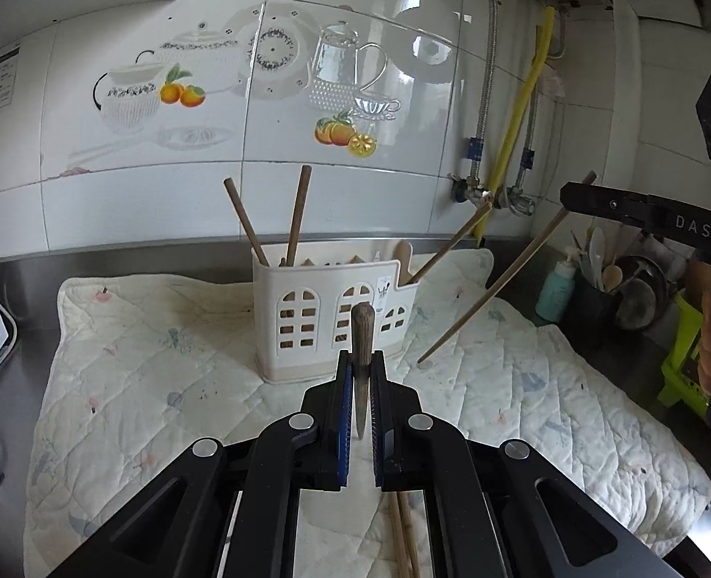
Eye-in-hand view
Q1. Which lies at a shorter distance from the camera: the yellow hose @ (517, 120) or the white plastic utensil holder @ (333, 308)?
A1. The white plastic utensil holder, I think.

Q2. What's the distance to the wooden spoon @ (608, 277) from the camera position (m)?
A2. Its depth is about 0.50 metres.

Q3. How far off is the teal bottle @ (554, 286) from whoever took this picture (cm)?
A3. The teal bottle @ (554, 286) sits about 54 centimetres away.

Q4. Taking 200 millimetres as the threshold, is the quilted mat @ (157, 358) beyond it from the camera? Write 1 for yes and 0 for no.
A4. 1

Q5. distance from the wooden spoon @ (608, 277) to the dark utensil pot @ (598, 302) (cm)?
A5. Looks like 9 centimetres.

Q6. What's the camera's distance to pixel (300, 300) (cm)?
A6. About 30 centimetres from the camera.

